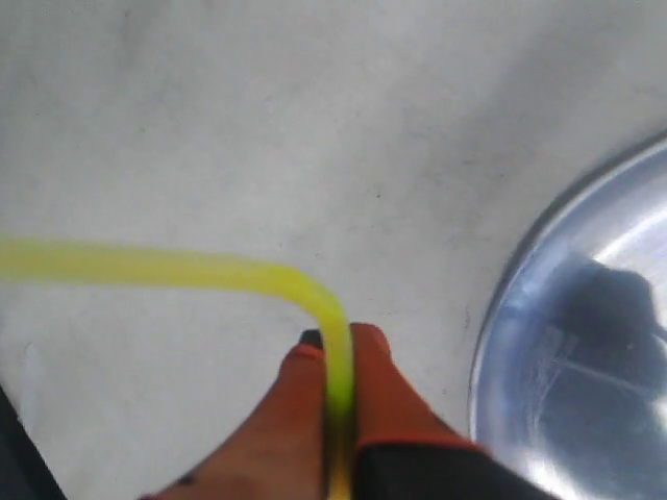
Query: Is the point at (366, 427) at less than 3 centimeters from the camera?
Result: no
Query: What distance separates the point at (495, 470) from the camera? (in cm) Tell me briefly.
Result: The z-distance from the camera to the point at (495, 470) is 6.4 centimeters.
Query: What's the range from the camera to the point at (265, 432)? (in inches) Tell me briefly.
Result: The point at (265, 432) has a depth from the camera of 3.0 inches.
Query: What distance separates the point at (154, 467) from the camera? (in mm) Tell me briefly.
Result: Relative to the camera, the point at (154, 467) sits at a depth of 318 millimeters.
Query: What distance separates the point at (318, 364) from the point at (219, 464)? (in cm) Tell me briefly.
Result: The estimated distance from the point at (219, 464) to the point at (318, 364) is 3.2 centimeters.
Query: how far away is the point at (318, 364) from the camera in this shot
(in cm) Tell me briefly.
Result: In camera coordinates, the point at (318, 364) has a depth of 9.6 centimeters.
